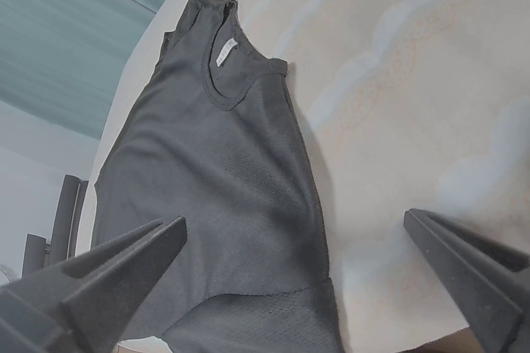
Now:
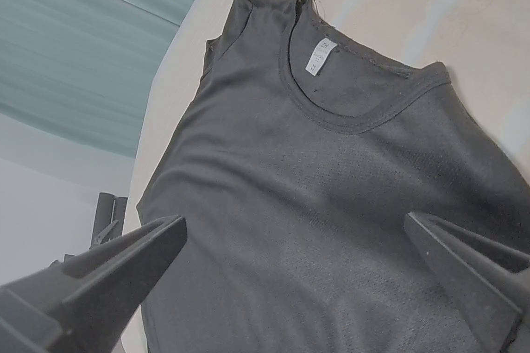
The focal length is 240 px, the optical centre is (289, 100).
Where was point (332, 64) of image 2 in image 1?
[230, 58]
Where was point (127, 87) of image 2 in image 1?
[100, 71]
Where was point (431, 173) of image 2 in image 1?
[257, 140]
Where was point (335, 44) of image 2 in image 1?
[236, 42]
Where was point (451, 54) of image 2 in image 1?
[296, 54]
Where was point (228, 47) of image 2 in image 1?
[178, 39]
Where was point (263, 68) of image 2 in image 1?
[193, 59]
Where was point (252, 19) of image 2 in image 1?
[199, 16]
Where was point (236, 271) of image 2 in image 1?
[151, 220]
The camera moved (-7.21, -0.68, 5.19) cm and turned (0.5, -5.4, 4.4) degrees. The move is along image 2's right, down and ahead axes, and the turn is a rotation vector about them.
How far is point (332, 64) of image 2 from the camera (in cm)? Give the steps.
Match in image 1: (230, 58)
Lens distortion: small
Corrected for the turn = (230, 58) rotated by (-0.5, 5.4, -4.4) degrees = (251, 65)
Disparity in x = 251 - 332 = -81 px
Pixels from centre = 251 - 289 = -38 px
Depth = (focal length × move right - pixels from centre × move ahead) / disparity = (240 × (-7.21) - (-38) × 5.19) / (-81) = (-1730.4 - (-197.22)) / (-81) = -1533.18 / (-81) = 18.9 cm
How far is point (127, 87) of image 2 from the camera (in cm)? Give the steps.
Match in image 1: (100, 71)
Lens distortion: too large to triangulate
Depth by eye ≈ 178.1 cm
